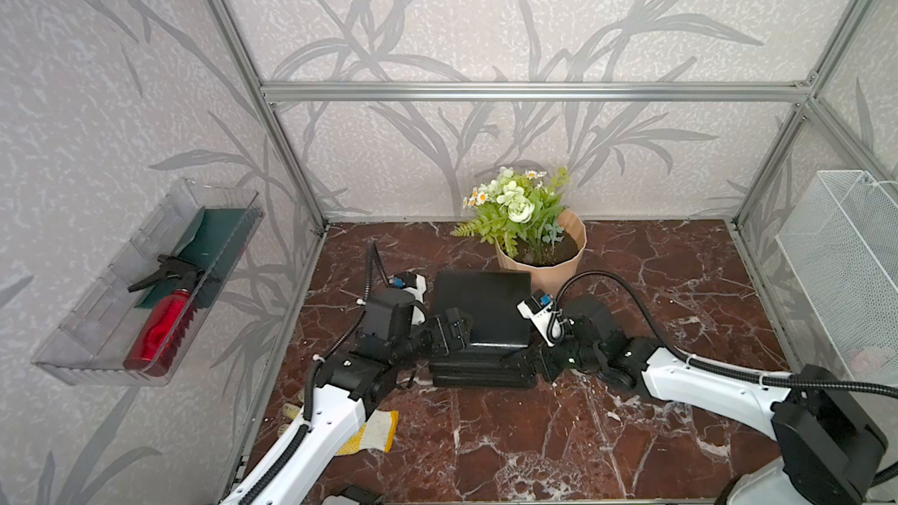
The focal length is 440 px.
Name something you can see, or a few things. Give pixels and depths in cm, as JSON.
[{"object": "red handled garden tool", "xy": [154, 349], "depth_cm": 56.7}]
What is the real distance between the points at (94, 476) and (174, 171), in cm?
47.0
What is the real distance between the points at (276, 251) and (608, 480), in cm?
89.7
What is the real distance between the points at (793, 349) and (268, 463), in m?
1.078
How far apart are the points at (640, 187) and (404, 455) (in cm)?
87.0
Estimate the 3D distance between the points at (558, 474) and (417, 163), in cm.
78.7
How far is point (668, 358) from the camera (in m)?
0.601
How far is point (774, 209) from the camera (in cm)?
114.2
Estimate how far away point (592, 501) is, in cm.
78.8
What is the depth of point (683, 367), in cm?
57.3
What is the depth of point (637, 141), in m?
1.086
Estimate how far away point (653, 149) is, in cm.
110.6
